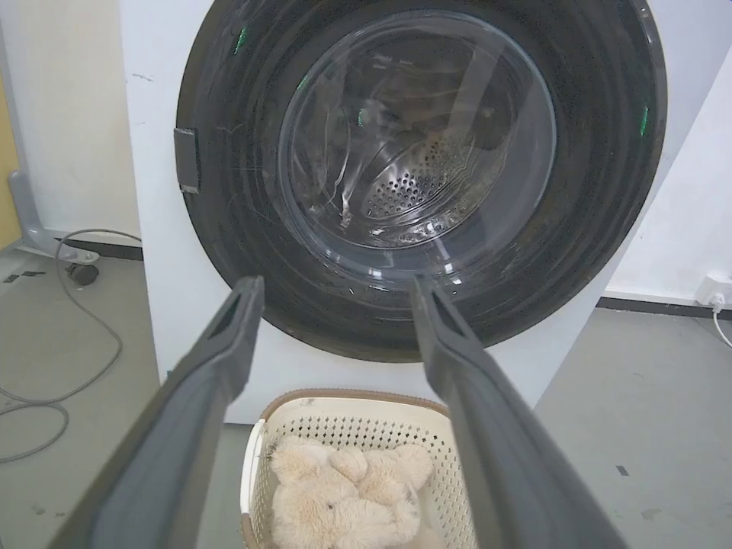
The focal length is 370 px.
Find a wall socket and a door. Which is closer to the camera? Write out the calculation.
Wall socket: at (713, 288), depth ≈ 115.7 cm
Door: at (226, 114), depth ≈ 35.5 cm
Comparison: 35.5 < 115.7
Closer: door
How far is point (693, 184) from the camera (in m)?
0.997
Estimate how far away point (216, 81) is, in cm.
33.5
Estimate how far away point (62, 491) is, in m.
0.523
